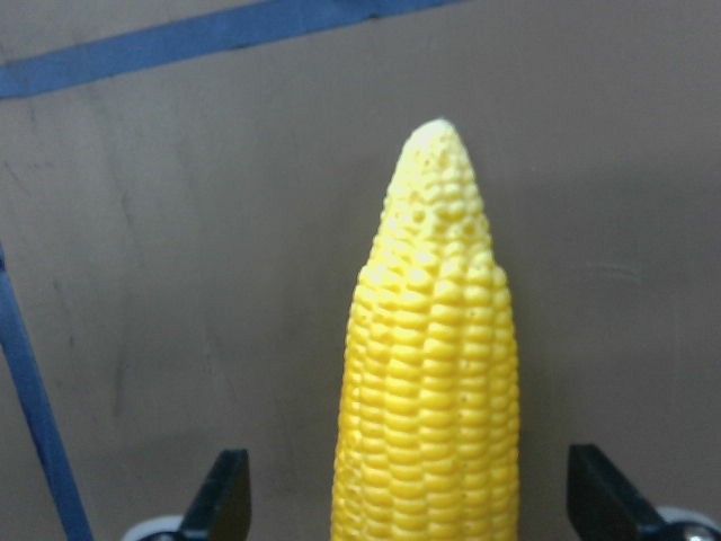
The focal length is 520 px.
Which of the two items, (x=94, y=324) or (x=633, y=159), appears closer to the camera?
(x=633, y=159)

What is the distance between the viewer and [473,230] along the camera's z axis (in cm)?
11.7

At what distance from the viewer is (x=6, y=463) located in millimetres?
177

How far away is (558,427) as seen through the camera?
157 mm

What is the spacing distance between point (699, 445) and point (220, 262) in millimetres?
152

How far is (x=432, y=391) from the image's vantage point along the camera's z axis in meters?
0.114

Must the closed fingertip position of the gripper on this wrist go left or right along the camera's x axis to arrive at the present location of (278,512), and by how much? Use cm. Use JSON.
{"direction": "left", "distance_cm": 4.0}

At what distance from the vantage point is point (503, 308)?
0.120m

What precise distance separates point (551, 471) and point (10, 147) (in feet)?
0.622

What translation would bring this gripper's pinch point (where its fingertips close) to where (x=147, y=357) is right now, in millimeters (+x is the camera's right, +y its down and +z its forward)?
(-81, -31, 4)

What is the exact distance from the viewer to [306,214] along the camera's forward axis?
0.492 feet

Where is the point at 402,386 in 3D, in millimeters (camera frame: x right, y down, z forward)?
(8, 26, 115)

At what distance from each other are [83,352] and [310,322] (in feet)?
0.244

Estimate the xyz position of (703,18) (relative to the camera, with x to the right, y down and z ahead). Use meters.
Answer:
(0.085, -0.063, 0.130)

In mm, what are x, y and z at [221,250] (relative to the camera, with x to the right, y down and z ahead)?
(-43, -6, 154)

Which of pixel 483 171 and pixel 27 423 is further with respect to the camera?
pixel 27 423

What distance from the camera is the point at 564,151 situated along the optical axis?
0.140m

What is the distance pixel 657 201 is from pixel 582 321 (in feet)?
0.126

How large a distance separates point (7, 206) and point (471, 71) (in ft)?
0.466

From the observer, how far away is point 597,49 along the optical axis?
134mm

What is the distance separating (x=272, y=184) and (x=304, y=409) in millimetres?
70

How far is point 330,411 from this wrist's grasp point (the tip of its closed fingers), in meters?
0.027

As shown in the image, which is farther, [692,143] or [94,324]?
[94,324]

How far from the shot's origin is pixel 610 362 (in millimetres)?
151
